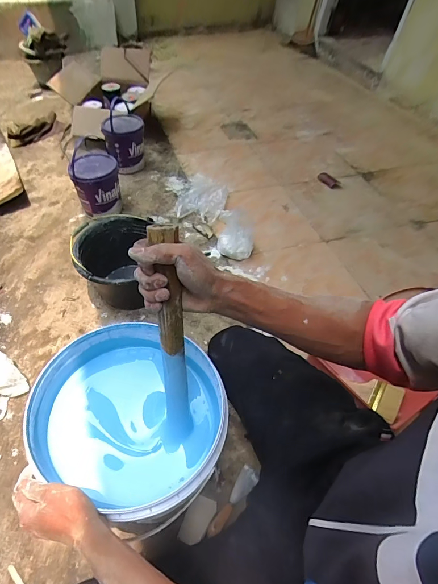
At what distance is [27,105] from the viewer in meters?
2.123

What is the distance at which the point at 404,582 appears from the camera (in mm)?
222

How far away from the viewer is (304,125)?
206.8cm

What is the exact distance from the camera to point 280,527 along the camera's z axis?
1.497 feet

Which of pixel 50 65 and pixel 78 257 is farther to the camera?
pixel 50 65

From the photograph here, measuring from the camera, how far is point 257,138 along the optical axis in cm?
194.4

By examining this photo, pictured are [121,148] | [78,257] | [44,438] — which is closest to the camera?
[44,438]

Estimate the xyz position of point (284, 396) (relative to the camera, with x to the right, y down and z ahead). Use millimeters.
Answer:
(115, 193, 582)

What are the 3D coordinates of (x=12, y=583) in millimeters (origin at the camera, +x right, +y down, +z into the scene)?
(-425, 598, 547)

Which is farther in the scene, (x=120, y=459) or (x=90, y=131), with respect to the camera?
(x=90, y=131)

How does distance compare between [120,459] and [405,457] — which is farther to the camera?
[120,459]

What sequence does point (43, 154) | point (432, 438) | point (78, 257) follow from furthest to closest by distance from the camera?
point (43, 154)
point (78, 257)
point (432, 438)

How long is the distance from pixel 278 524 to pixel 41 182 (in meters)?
1.625

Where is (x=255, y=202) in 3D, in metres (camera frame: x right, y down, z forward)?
(0.144, -0.370, 1.482)

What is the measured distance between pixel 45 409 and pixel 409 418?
31.63 inches

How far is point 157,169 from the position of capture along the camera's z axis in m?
1.647

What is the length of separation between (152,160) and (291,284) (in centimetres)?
99.9

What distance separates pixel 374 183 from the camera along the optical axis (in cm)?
168.0

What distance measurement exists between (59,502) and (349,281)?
3.704 feet

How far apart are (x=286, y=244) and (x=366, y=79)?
5.955 feet

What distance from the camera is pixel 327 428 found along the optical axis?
0.536 meters

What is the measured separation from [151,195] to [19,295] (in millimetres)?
717

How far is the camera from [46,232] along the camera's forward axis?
4.174ft
